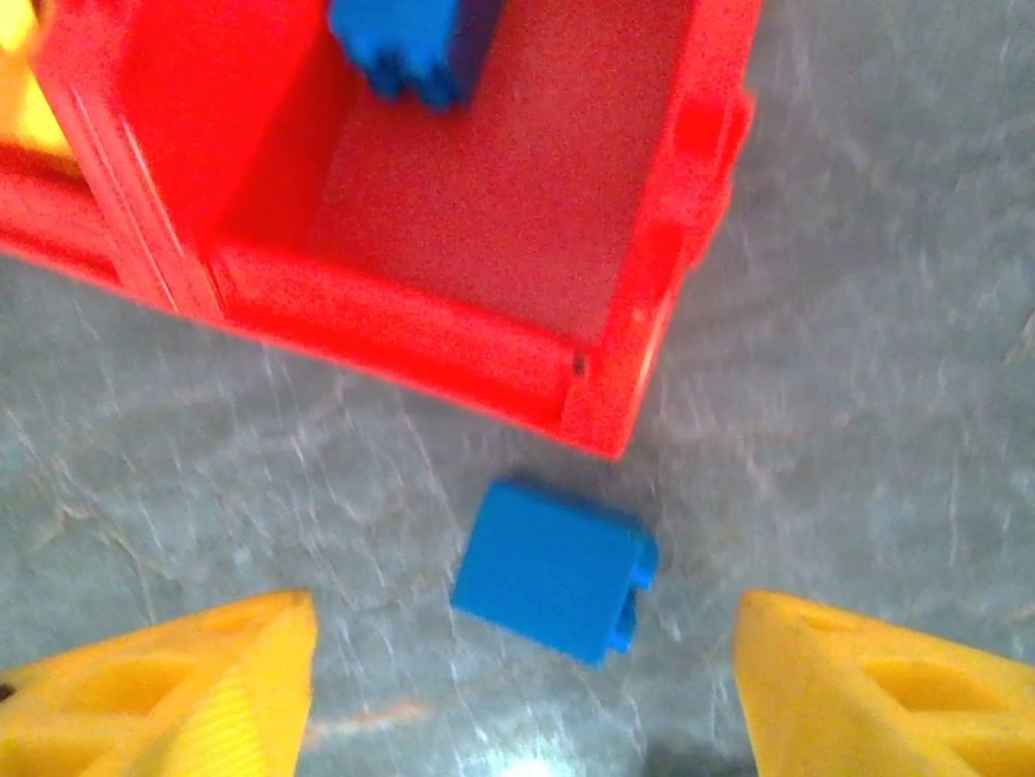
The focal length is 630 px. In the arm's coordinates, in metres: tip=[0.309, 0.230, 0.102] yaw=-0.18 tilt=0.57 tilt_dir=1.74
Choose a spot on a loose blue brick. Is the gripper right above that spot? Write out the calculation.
Loose blue brick: at (553, 568)
Spot straight below the gripper: (574, 554)
Offset right in the image ≈ -0.006 m
Offset up in the image ≈ -0.003 m
Image right, in the arm's axes = (cos(yaw), sin(yaw)) = (cos(-0.18), sin(-0.18)) = (0.984, -0.179)
Image up, in the arm's axes = (-sin(yaw), cos(yaw)) = (0.179, 0.984)
Move = offset right × image right + offset up × image up = -0.006 × (0.984, -0.179) + (-0.003) × (0.179, 0.984) = (-0.006, -0.002) m
New position = tip + move = (0.309, 0.230) + (-0.006, -0.002) = (0.303, 0.228) m
Length of the move = √((-0.006)² + (-0.002)²) = 0.006 m
Lined up (within 0.02 m)? 0.006 < 0.02, so yes
